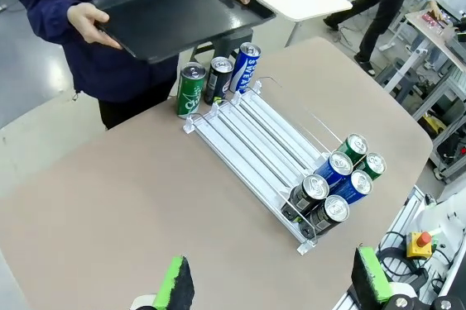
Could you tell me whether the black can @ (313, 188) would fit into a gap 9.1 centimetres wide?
Yep
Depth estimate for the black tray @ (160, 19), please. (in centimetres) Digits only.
48.0
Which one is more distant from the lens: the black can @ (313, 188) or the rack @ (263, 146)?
rack
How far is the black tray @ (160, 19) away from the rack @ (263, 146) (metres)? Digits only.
0.364
